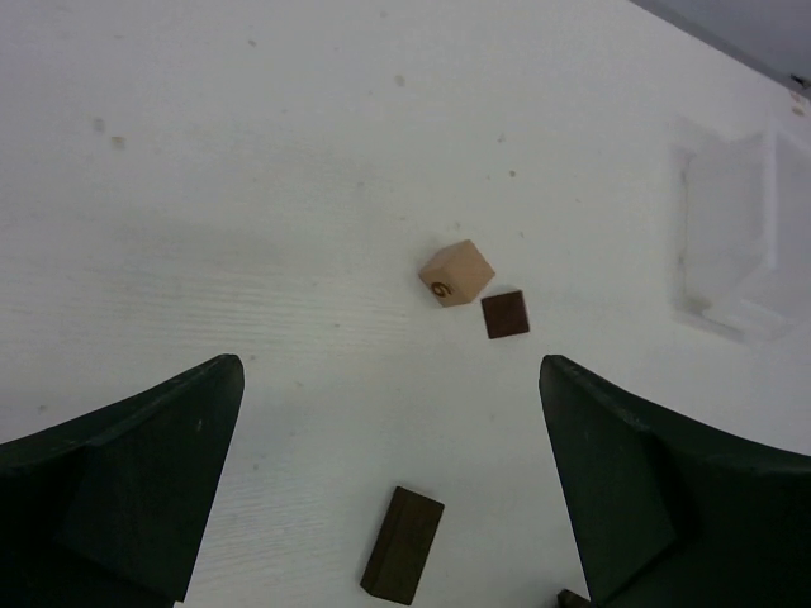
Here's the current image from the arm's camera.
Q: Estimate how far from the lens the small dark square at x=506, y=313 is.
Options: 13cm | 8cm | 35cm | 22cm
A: 35cm
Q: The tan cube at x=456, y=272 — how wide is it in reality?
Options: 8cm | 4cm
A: 4cm
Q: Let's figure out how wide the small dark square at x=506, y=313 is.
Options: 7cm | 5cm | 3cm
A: 3cm
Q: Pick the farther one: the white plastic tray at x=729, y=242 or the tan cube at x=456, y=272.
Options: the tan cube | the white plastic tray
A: the white plastic tray
